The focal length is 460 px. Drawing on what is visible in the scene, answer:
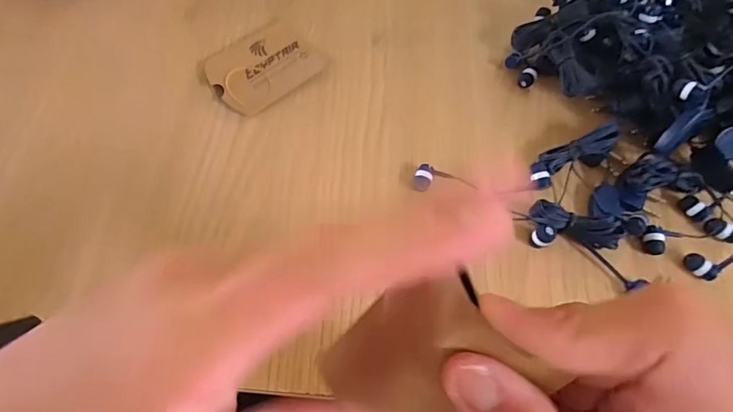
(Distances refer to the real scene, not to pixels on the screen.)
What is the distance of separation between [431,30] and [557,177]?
15.9 centimetres

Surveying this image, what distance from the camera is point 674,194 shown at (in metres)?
0.34

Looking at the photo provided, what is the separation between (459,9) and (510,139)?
0.441 ft

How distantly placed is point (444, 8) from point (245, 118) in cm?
20.2

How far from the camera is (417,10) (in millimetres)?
397

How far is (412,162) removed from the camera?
1.081 ft

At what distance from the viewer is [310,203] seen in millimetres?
311

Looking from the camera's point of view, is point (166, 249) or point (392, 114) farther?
point (392, 114)

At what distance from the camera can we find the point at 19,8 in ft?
1.15

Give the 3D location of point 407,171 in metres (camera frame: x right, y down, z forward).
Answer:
(0.028, -0.024, 0.326)

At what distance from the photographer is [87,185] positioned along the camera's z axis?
28.7 centimetres

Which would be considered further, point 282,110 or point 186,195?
point 282,110

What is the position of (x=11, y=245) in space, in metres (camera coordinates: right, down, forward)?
(-0.223, 0.025, 0.265)

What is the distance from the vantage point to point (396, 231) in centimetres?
30.5

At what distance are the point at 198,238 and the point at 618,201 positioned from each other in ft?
0.92

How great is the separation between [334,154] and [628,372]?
244mm

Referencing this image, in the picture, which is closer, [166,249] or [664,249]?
[166,249]

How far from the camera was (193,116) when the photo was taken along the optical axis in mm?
325

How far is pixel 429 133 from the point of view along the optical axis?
34.2 cm

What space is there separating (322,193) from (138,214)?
4.84 inches

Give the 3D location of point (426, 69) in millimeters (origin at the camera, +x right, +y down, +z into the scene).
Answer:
(46, -109, 372)
